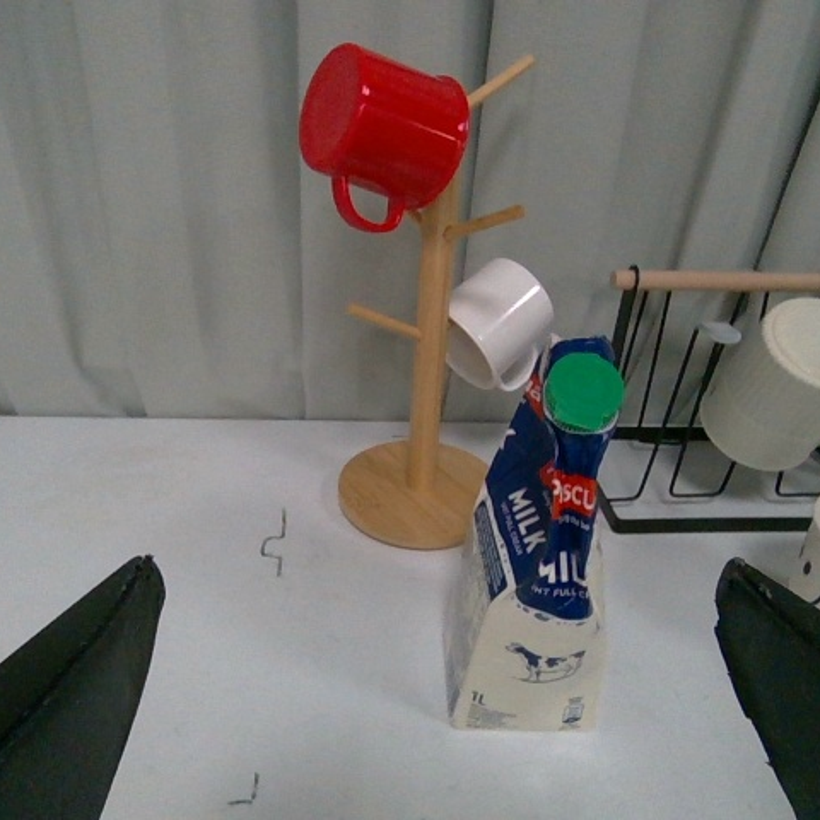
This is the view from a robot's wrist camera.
<question>A sideways reach starts at the cup and ends at the green cap at pixel (586, 388). Which image direction is that, left or right?</question>
<answer>Right.</answer>
<question>Starting at the green cap at pixel (586, 388) in the picture, which direction, right or left, leads horizontally to the cup?</question>
<answer>Left.</answer>
